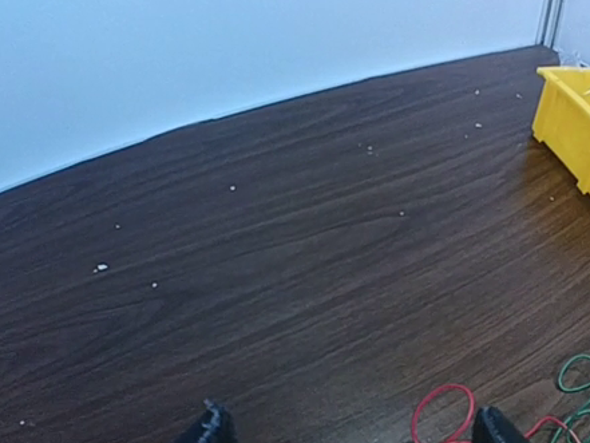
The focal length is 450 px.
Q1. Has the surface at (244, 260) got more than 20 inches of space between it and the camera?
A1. No.

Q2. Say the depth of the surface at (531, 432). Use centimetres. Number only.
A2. 22.1

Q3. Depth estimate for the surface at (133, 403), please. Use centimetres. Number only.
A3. 26.2

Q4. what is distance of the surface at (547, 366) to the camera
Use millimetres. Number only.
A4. 253

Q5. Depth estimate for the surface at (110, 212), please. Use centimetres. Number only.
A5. 40.1

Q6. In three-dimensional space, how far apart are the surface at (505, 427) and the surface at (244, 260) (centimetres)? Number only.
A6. 28.3

